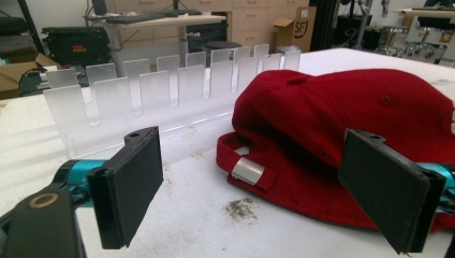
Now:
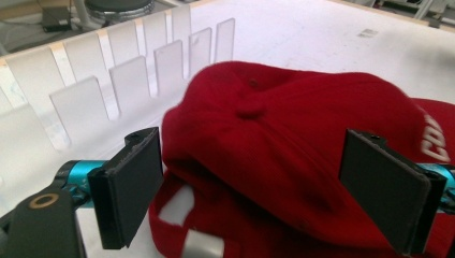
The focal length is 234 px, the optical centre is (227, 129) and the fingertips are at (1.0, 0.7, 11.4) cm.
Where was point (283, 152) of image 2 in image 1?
[313, 100]
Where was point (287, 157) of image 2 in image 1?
[316, 103]
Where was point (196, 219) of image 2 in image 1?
[248, 158]
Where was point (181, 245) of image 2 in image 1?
[235, 163]
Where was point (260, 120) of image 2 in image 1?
[301, 85]
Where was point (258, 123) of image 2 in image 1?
[299, 86]
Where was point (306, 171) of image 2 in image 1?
[329, 112]
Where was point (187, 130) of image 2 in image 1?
[252, 90]
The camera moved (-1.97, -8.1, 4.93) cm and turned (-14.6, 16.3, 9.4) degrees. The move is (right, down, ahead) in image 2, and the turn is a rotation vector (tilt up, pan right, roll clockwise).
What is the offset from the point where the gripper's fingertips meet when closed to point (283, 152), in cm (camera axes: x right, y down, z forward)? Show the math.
In image 1: (313, 100)
Lens distortion: small
With the camera's turn undone = (313, 100) rotated by (14.6, -16.3, -9.4) degrees = (235, 31)
Shift in y = 31 − 152 = -121 px
Pixels from centre = 31 − 129 = -98 px
Depth = (focal length × move down − pixels from centre × move ahead) ÷ shift = (234 × (-8.1) − (-98) × 4.93) ÷ (-121) = (-1895.4 − (-483.14)) ÷ (-121) = -1412.26 ÷ (-121) = 11.7 cm
Right of the camera = (x − centre x) × depth ÷ focal length = (283 − 227) × 11.7 ÷ 234 = 2.8 cm
Down from the camera = (y − centre y) × depth ÷ focal length = (152 − 129) × 11.7 ÷ 234 = 1.1 cm
From the fingertips = (right, down, depth) − fingertips = (2.8, 1.1, 11.7) − (1.0, 0.7, 11.4) = (1.8, 0.4, 0.3) cm
Between the fingers? yes
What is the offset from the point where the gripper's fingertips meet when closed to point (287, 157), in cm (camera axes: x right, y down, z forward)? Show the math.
In image 1: (316, 103)
Lens distortion: small
With the camera's turn undone = (316, 103) rotated by (14.6, -16.3, -9.4) degrees = (239, 34)
Shift in y = 34 − 157 = -123 px
Pixels from centre = 34 − 129 = -95 px
Depth = (focal length × move down − pixels from centre × move ahead) ÷ shift = (234 × (-8.1) − (-95) × 4.93) ÷ (-123) = (-1895.4 − (-468.35)) ÷ (-123) = -1427.05 ÷ (-123) = 11.6 cm
Right of the camera = (x − centre x) × depth ÷ focal length = (287 − 227) × 11.6 ÷ 234 = 3.0 cm
Down from the camera = (y − centre y) × depth ÷ focal length = (157 − 129) × 11.6 ÷ 234 = 1.4 cm
From the fingertips = (right, down, depth) − fingertips = (3.0, 1.4, 11.6) − (1.0, 0.7, 11.4) = (2.0, 0.7, 0.2) cm
Between the fingers? yes
